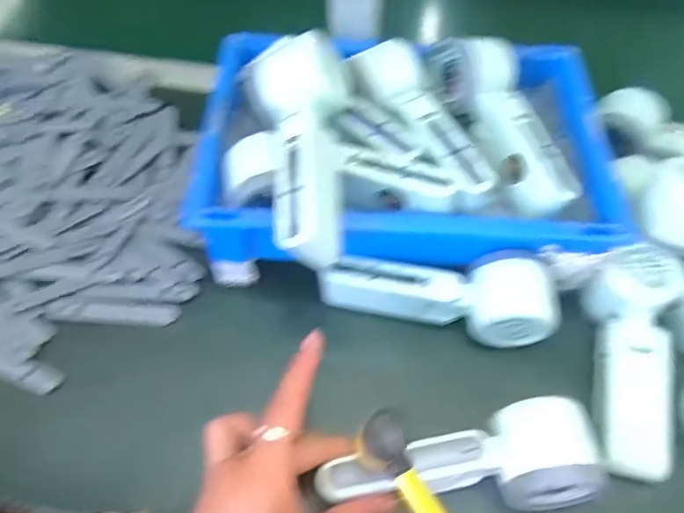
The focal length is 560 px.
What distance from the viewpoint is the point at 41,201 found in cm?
47.0

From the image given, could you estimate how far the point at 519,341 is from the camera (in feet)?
1.310

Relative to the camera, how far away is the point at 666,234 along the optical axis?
15.90 inches

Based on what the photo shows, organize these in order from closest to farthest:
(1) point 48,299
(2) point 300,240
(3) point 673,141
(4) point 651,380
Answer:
(2) point 300,240, (4) point 651,380, (1) point 48,299, (3) point 673,141

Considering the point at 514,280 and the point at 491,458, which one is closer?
the point at 491,458

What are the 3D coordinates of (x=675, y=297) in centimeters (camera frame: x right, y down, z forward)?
(24.7, 3.0, 41.1)

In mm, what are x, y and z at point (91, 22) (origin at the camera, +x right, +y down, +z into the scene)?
(-292, -273, 649)

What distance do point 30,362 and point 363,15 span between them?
1.258ft

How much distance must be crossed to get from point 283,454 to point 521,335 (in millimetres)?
192

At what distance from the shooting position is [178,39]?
2.187 ft

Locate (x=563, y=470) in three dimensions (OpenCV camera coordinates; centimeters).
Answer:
(13.4, 13.0, 33.7)

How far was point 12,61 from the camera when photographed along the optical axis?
578 millimetres

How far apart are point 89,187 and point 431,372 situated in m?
0.330

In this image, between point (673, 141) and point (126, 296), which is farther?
point (673, 141)

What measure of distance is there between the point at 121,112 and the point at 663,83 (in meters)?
2.001

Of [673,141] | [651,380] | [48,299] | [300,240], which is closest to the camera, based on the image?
[300,240]

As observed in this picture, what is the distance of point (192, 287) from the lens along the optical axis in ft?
1.444

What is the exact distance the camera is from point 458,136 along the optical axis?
40.4 cm

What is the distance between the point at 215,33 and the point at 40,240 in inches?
13.84

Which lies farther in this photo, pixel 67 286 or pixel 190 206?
pixel 67 286

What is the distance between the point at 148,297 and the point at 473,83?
0.997 feet

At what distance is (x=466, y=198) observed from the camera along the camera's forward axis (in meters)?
0.391

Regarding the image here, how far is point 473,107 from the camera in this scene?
44.5 centimetres
